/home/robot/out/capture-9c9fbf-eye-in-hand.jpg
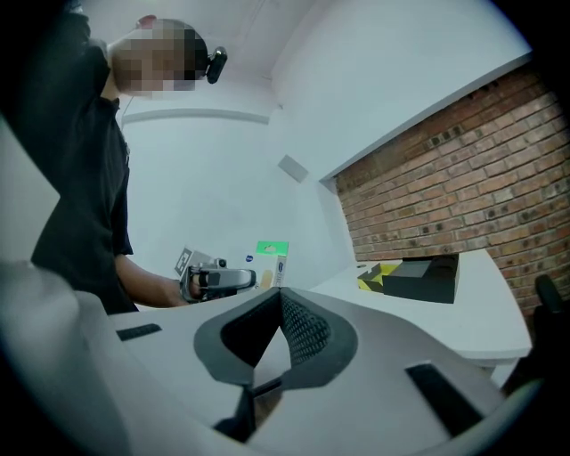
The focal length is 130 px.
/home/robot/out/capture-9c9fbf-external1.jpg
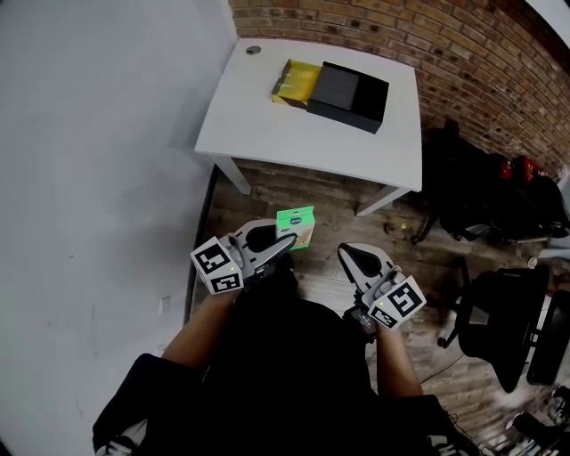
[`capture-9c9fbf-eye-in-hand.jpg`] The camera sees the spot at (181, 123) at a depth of 78.4 centimeters.
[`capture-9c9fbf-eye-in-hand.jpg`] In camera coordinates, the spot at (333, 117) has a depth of 73.9 centimeters.
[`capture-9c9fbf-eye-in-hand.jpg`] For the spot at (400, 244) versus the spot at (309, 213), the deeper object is the spot at (309, 213).
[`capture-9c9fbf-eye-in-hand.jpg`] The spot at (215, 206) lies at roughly 78.9 centimeters from the camera.
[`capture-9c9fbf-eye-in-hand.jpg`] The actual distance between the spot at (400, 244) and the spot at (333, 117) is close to 91.7 centimeters.
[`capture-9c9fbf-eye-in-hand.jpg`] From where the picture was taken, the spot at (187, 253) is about 23.2 centimeters away.
